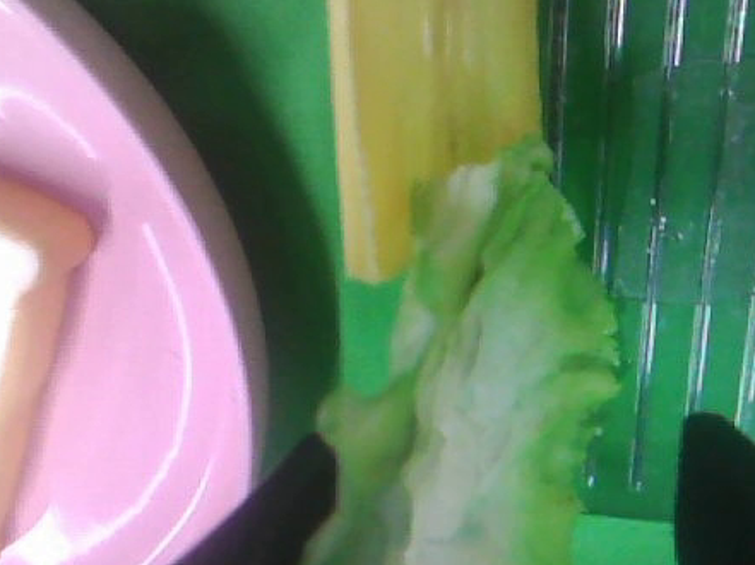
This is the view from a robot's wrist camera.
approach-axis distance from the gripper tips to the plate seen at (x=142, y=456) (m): 0.087
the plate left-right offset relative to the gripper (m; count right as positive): -0.088
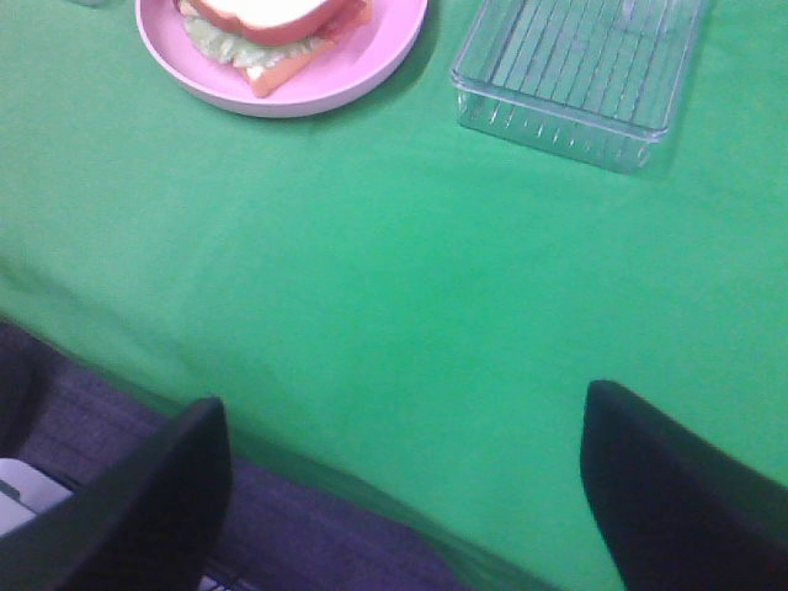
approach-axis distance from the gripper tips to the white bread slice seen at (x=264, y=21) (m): 0.331
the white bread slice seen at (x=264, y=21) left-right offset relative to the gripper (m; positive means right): -0.077
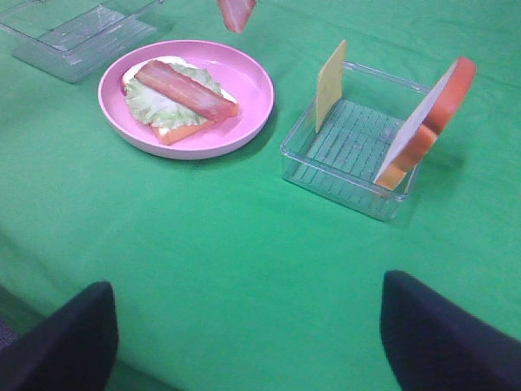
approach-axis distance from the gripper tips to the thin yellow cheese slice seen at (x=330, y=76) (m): 0.425
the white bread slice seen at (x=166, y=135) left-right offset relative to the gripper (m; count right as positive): -0.076
